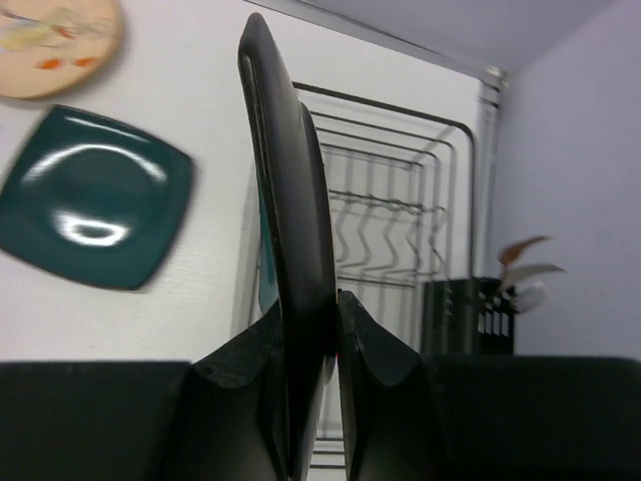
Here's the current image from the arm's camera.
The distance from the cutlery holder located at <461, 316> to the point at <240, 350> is 43.3 cm.
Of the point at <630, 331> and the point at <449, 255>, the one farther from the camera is the point at <449, 255>.
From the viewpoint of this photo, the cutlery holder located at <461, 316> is 46.8 cm away.
